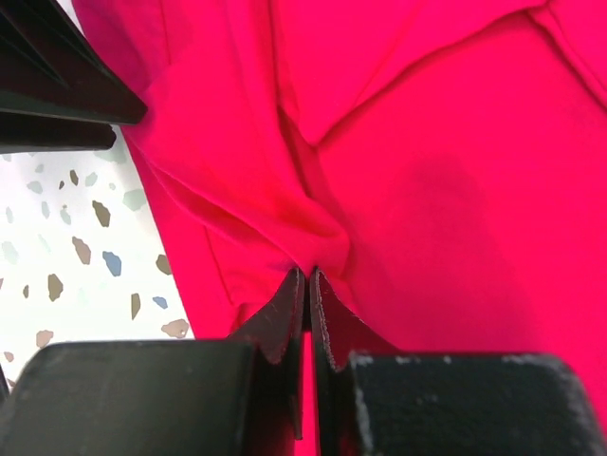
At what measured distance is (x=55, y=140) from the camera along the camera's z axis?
178mm

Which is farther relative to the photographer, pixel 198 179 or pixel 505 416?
pixel 198 179

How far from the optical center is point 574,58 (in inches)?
5.63

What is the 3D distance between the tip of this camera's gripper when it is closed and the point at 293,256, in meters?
0.020

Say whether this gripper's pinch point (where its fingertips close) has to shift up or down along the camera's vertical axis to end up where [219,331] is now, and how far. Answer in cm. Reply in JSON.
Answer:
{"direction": "down", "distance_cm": 3.6}

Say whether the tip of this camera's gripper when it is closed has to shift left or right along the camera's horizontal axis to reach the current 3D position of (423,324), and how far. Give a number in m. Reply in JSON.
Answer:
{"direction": "right", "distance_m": 0.054}

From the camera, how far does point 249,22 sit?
16.9 centimetres

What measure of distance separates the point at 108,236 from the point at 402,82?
195 mm

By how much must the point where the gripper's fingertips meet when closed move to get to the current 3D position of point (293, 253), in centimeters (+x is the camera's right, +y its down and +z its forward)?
(-0.6, -0.9, 1.8)

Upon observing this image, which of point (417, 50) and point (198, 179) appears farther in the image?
point (198, 179)

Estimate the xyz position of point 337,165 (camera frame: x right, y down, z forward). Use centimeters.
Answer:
(1.2, -3.3, 18.0)

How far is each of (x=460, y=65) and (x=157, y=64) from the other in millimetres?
155

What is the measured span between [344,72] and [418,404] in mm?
166

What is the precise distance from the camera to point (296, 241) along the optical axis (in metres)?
0.169

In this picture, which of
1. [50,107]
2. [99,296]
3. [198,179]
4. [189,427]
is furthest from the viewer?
[99,296]

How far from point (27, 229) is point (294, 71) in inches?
8.61

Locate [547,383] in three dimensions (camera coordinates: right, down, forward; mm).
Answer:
(20, 13, 31)

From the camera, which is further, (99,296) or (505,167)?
(99,296)

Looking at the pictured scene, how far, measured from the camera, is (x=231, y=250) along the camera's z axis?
19.7 centimetres

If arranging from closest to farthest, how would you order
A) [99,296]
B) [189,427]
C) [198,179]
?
[189,427] → [198,179] → [99,296]

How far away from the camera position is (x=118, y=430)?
0.029m

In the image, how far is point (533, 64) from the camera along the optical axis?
150 millimetres

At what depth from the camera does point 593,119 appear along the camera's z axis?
0.476 ft

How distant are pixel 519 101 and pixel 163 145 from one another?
16.9 cm

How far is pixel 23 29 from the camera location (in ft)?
0.464

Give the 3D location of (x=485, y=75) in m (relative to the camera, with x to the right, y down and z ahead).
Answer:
(0.073, -0.067, 0.155)

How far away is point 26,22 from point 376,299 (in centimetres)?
18.9
